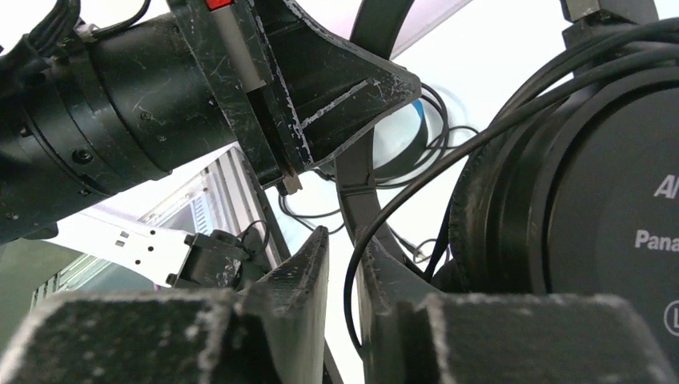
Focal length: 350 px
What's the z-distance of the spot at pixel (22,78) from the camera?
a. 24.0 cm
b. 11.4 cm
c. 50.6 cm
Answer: b
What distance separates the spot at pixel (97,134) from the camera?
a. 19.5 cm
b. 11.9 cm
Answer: b
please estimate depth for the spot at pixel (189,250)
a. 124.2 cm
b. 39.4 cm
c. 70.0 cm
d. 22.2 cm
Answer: b
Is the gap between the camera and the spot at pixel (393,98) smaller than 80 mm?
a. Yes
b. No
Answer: b
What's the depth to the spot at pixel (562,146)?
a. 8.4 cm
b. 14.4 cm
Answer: a
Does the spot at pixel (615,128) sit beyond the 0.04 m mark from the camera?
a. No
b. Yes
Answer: b
